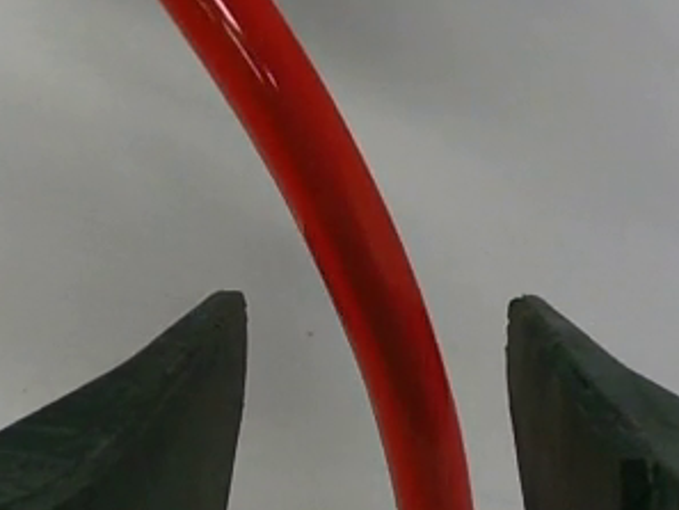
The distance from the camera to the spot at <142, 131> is 27 cm.
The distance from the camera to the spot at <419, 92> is 31 cm.
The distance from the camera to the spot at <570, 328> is 12 cm.
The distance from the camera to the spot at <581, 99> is 34 cm.
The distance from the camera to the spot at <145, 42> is 27 cm.
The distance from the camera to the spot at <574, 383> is 10 cm.
